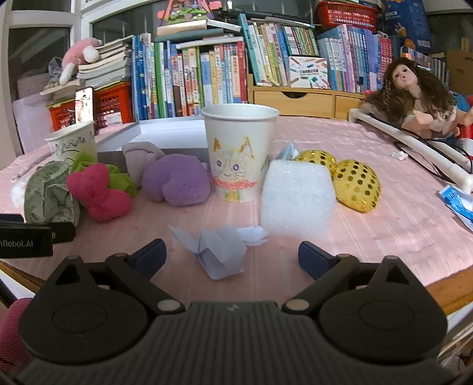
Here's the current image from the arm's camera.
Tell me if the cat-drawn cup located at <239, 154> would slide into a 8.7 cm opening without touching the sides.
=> yep
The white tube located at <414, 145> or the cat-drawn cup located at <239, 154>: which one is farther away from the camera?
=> the white tube
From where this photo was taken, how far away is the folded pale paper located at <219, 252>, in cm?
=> approx. 11.8 cm
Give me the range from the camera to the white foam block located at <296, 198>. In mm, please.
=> approx. 154 mm
